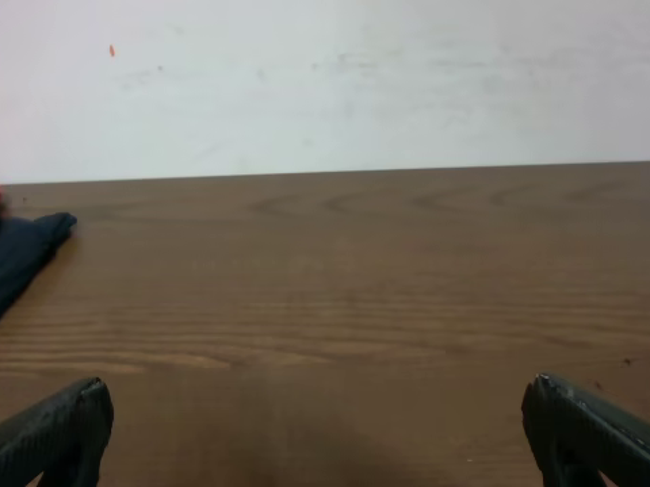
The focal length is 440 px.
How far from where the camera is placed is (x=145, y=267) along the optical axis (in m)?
0.429

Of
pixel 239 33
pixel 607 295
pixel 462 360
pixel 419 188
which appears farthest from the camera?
pixel 419 188

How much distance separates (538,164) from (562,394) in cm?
63.3

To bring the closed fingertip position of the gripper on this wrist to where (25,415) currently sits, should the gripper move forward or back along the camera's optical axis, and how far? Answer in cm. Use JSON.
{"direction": "back", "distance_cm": 2.4}

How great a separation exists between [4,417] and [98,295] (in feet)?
0.416

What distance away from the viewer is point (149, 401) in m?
0.294

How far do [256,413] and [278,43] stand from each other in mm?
431

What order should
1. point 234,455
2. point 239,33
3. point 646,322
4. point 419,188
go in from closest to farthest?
1. point 234,455
2. point 646,322
3. point 239,33
4. point 419,188

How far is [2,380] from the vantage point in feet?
1.012

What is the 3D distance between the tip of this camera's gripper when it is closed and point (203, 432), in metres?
0.211

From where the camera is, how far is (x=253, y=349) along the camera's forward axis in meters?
0.334

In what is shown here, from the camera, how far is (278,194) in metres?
0.562

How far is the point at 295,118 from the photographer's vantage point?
58.0cm

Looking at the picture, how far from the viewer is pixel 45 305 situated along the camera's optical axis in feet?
1.246

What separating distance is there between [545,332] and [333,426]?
187mm

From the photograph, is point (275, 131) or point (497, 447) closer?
point (497, 447)

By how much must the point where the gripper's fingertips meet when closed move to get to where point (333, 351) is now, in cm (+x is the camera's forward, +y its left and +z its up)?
(23.7, -0.9, -4.7)

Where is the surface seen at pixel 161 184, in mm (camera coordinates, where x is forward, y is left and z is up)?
(591, 220, 80)

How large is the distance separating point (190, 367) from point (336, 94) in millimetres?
394

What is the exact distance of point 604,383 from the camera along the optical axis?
30.4 centimetres

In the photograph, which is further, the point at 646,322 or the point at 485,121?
the point at 485,121

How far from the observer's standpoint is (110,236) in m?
0.481

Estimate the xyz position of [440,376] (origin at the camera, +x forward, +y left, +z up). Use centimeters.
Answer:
(31.1, -8.2, -9.4)

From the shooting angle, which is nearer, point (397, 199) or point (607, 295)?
point (607, 295)

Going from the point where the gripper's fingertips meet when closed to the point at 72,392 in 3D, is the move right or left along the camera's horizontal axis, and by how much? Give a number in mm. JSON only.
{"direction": "left", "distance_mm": 45}

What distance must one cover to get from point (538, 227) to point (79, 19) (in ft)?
1.884

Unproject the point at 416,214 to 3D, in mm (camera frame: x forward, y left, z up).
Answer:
(512, -106, 34)
